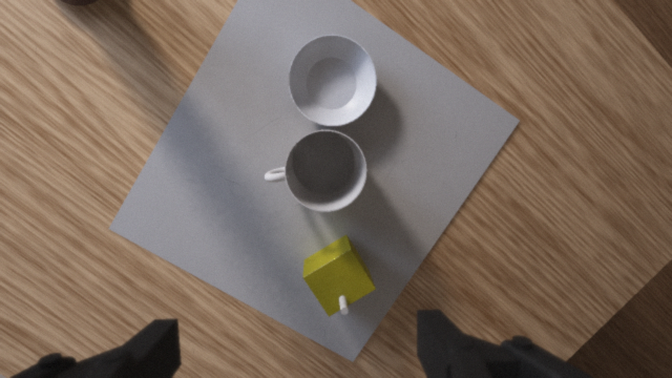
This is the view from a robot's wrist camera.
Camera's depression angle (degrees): 80
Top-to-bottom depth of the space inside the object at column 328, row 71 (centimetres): 3
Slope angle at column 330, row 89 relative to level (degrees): 0
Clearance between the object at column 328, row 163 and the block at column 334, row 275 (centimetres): 6
